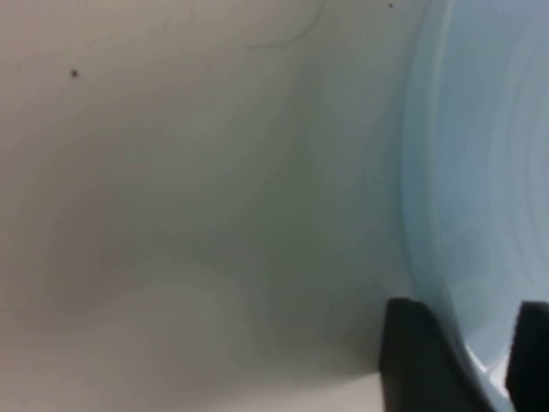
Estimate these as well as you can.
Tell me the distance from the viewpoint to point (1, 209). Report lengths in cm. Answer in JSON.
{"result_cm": 11}
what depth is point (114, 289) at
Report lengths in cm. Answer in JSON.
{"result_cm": 11}
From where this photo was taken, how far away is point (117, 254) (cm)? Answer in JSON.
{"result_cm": 11}
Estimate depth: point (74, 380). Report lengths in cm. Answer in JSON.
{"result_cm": 11}
